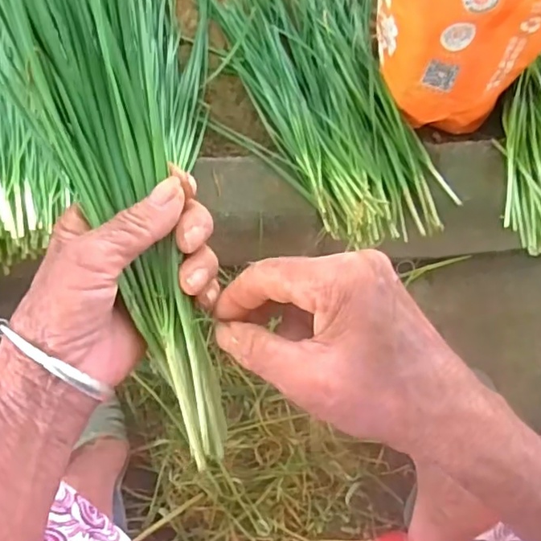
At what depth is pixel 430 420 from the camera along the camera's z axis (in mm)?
228

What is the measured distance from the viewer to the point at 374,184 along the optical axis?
26.43 inches

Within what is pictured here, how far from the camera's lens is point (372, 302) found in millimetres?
236

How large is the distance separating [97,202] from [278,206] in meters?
0.421

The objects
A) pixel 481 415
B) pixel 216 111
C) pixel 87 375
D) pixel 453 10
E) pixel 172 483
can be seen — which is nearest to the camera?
pixel 481 415

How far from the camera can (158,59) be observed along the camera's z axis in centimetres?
75.5

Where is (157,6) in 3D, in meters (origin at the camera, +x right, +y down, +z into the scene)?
(-0.151, -0.351, 0.804)

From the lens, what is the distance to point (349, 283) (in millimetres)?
235

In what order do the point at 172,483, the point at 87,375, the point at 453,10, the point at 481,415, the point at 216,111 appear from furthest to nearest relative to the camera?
the point at 216,111, the point at 172,483, the point at 453,10, the point at 87,375, the point at 481,415

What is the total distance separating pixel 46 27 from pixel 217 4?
1.919 ft

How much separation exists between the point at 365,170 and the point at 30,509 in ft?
1.706

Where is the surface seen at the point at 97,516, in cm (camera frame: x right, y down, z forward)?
(-11.4, 16.2, 36.6)

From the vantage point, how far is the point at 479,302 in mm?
802

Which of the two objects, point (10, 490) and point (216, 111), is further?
point (216, 111)

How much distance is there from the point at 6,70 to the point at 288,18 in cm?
59.7

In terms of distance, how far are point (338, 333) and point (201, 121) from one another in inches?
21.48

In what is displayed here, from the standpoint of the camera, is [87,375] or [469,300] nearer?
[87,375]

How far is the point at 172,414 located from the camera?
706 millimetres

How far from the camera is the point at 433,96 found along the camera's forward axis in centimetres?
68.0

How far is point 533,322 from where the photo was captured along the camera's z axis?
804 millimetres

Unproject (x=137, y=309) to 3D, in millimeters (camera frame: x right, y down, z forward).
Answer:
(-65, 20, 282)

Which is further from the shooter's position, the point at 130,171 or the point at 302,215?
the point at 302,215

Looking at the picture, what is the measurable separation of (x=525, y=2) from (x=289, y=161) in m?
0.279
